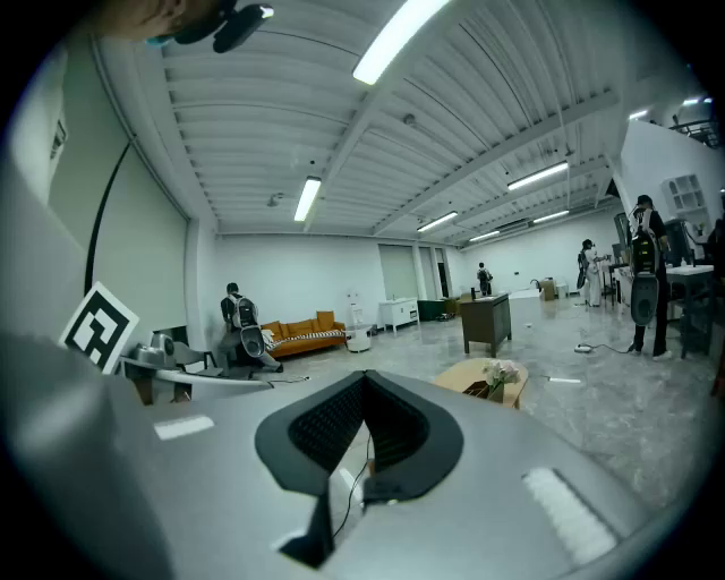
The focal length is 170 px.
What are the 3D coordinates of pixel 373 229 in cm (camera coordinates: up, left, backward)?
(153.2, -22.0, -435.3)

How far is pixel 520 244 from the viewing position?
12.872 feet

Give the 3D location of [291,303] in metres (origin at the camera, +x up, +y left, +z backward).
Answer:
(-0.330, 1.573, -3.508)

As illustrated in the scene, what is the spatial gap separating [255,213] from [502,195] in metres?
5.081

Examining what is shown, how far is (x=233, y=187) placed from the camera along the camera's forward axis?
1.971 metres

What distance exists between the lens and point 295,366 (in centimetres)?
259.3

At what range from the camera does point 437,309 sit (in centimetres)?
447.0

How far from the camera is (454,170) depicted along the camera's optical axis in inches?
86.78

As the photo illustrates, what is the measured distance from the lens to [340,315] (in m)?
3.926

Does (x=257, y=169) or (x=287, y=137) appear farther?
(x=257, y=169)

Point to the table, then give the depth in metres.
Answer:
(475, 377), 0.830 metres

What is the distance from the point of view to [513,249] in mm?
4105

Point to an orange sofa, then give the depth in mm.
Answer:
(299, 330), 3354 mm

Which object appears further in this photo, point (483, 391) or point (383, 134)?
point (383, 134)

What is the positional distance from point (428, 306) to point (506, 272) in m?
2.735

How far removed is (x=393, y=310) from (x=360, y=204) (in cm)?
257.6

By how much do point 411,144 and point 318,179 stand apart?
122.5 cm

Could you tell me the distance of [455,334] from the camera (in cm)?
299.8

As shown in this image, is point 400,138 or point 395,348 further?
point 395,348
